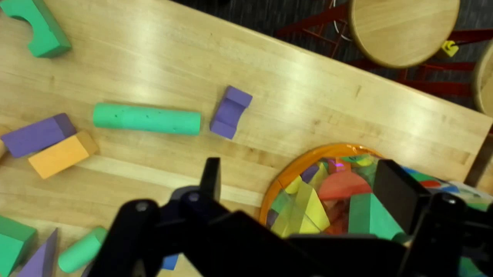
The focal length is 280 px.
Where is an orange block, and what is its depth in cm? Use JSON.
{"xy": [63, 154], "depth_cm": 41.4}
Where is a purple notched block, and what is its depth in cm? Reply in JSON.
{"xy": [230, 112], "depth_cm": 44.0}
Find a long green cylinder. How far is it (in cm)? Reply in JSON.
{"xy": [146, 118], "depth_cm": 41.7}
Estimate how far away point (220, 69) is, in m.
0.45
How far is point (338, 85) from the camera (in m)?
0.48
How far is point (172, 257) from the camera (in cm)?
46.8
